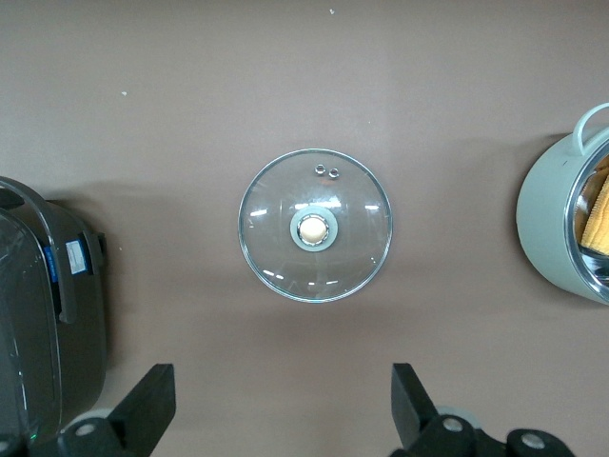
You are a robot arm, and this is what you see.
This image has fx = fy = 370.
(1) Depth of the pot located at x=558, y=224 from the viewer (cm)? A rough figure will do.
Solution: Around 45 cm.
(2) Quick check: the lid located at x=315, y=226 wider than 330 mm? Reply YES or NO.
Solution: NO.
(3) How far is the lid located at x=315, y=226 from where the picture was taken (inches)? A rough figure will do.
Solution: Around 20 in.
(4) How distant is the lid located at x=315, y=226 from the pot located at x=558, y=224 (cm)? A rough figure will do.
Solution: Around 30 cm.
